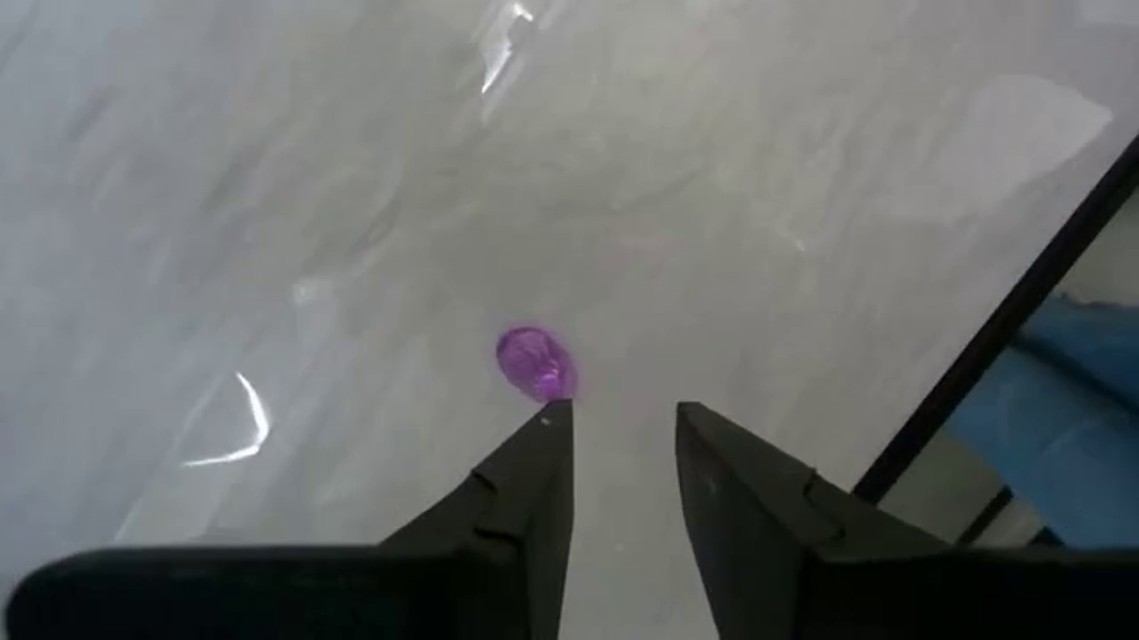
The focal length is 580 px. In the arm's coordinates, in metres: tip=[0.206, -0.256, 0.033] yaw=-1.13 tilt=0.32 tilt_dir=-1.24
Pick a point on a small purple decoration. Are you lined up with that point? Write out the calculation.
Small purple decoration: pixel (536, 363)
Going straight down, the gripper lands at: (568, 350)
Error right in the image ≈ -0.008 m
Error up in the image ≈ -0.003 m
Image right, in the arm's axes = (cos(yaw), sin(yaw)) = (cos(-1.13), sin(-1.13)) = (0.427, -0.904)
Image up, in the arm's axes = (-sin(yaw), cos(yaw)) = (0.904, 0.427)
Move = error right × image right + error up × image up = -0.008 × (0.427, -0.904) + (-0.003) × (0.904, 0.427) = (-0.006, 0.006) m
Target = tip + move = (0.206, -0.256) + (-0.006, 0.006) = (0.200, -0.250) m
Length of the move = √((-0.006)² + 0.006²) = 0.008 m
Lined up (within 0.02 m)? 0.008 < 0.02, so yes
